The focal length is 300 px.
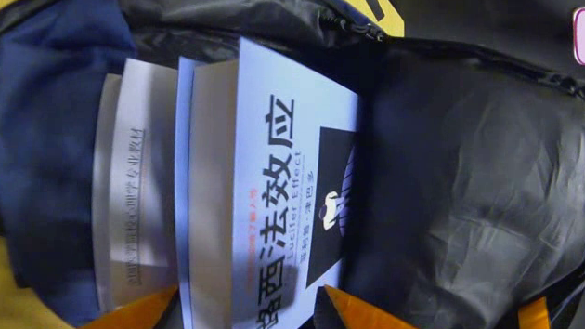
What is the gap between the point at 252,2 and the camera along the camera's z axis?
0.498 feet

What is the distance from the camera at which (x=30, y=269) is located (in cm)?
9.9

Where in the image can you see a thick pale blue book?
(275, 188)

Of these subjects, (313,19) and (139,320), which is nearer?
(139,320)

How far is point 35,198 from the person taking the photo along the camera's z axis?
0.10 m

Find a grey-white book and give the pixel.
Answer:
(135, 179)

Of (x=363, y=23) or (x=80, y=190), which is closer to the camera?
(x=80, y=190)

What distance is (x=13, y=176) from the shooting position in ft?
0.30

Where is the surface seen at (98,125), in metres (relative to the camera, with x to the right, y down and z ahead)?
(-0.093, -0.023, 0.120)

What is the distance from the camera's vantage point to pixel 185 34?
0.15 metres

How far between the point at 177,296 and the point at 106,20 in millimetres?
160

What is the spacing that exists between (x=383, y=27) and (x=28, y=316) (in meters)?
0.59

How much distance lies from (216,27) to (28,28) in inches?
4.40

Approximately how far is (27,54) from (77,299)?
155 mm

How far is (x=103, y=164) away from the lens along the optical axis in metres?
0.12

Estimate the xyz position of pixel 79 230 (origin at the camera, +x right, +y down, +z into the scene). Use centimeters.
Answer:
(-11.0, 3.9, 12.1)

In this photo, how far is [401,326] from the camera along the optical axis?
9.7 cm

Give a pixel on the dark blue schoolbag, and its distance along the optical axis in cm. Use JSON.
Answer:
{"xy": [51, 143], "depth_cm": 10.6}

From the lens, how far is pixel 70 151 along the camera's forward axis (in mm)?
114

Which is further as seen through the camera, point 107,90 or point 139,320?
point 107,90
